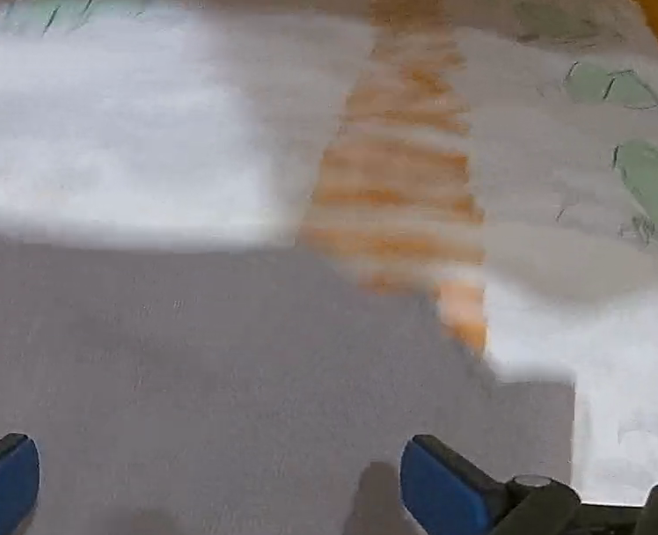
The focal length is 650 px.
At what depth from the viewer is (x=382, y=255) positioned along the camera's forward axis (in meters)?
0.337

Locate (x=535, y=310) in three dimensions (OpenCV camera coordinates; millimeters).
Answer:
(99, 19, 302)

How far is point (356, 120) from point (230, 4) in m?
0.378

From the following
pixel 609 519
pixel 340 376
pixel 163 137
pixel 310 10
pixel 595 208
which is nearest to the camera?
pixel 609 519

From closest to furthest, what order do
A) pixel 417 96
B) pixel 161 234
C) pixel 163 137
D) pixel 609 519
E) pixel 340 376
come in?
pixel 609 519 < pixel 340 376 < pixel 161 234 < pixel 163 137 < pixel 417 96

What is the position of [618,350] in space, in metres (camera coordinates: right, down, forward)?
(0.135, 0.036, 0.280)

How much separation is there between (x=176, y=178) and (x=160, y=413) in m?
0.217

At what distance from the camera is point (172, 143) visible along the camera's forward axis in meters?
0.444

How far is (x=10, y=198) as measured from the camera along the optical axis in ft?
1.192

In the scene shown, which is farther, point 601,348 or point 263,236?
point 263,236

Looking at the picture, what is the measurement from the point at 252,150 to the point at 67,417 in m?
0.275

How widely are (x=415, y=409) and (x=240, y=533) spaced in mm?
79

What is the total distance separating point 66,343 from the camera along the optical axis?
234mm

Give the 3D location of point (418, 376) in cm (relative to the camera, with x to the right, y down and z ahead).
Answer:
(3.4, 4.0, 24.4)

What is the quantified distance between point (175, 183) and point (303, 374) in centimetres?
19.9

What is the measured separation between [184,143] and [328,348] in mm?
247

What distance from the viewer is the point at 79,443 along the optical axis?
7.78 inches

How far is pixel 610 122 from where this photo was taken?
0.533m

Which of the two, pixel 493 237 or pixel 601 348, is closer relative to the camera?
pixel 601 348

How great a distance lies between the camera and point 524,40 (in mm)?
765

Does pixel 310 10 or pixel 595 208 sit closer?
pixel 595 208

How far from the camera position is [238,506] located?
0.613 ft

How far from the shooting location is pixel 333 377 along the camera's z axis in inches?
9.40
